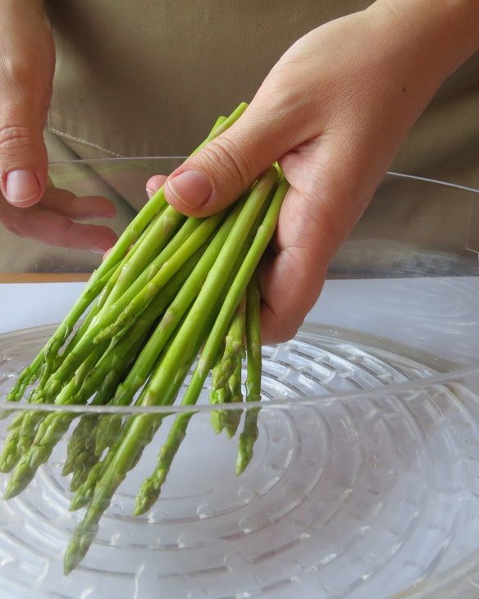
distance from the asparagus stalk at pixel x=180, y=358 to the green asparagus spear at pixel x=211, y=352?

1.1 cm

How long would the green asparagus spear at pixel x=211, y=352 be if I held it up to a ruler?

13.0 cm

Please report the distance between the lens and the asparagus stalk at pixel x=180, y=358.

36.3 cm

